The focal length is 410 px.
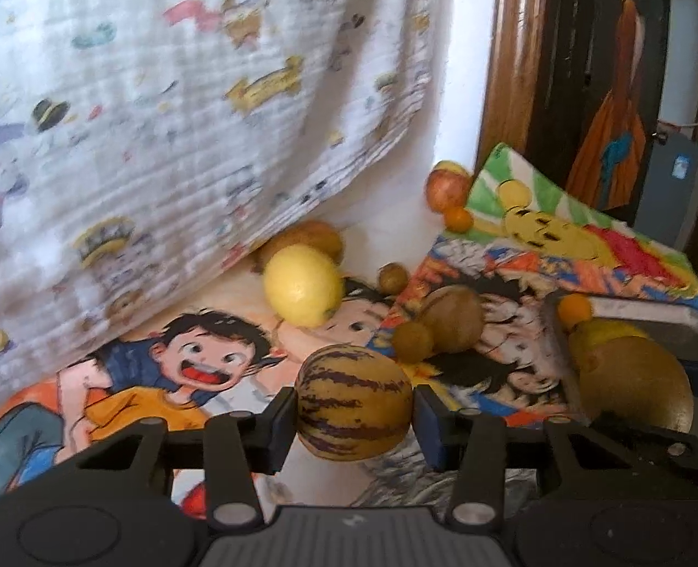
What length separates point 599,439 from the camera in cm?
7.8

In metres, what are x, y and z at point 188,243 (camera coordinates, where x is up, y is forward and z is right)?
(0.025, 0.240, -0.100)

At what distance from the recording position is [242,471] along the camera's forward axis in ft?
0.237

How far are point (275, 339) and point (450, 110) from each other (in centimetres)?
49.0

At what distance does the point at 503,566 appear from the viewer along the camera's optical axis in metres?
0.044

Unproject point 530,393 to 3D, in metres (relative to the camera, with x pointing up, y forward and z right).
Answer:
(-0.073, 0.247, 0.121)

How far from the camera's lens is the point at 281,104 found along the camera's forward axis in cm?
25.9

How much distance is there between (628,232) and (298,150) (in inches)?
20.97

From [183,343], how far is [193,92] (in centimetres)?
16.1

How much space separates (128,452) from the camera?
3.10 inches

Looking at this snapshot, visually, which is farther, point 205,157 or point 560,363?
point 560,363

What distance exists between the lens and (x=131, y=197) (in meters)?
0.189

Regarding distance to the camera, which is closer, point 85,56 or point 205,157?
point 85,56

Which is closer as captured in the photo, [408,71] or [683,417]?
[683,417]

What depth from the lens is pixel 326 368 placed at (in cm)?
14.0

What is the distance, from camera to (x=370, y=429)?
13.0cm

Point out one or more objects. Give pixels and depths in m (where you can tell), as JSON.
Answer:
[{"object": "brownish-yellow fruit", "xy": [313, 238]}, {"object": "brown fuzzy kiwi", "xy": [453, 318], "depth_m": 0.266}, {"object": "tiny orange fruit", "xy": [459, 219], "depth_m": 0.474}, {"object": "red-yellow apple", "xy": [446, 183], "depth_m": 0.515}, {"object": "large brown oval kiwi", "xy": [635, 385], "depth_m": 0.136}, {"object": "small orange fruit", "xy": [575, 309], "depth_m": 0.301}]

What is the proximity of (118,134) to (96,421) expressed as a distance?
0.508 ft
